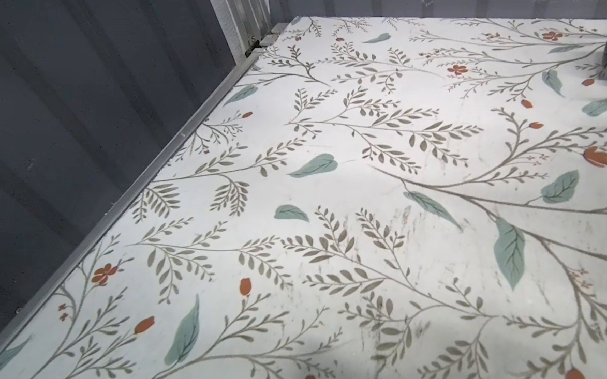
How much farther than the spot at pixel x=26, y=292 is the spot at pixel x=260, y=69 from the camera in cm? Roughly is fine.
5 cm.
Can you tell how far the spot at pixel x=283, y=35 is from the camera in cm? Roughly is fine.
38 cm.
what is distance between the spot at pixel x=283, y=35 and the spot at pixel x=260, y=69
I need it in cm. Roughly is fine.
6 cm.
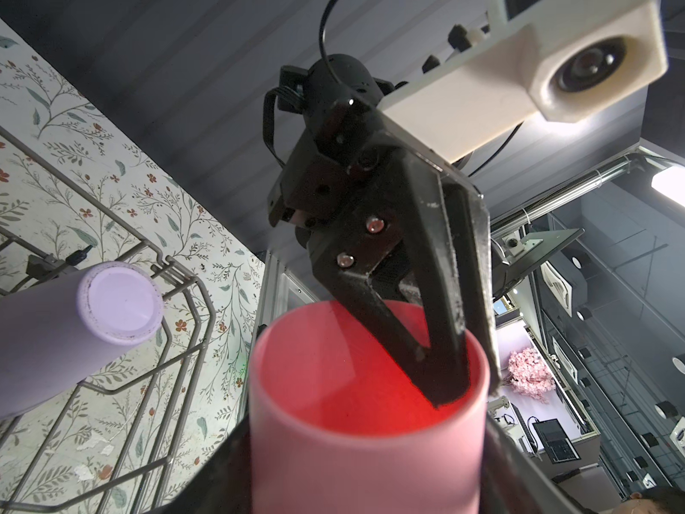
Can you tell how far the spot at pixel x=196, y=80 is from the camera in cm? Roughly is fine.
52 cm.
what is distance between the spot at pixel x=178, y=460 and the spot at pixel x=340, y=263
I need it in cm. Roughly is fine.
7 cm.
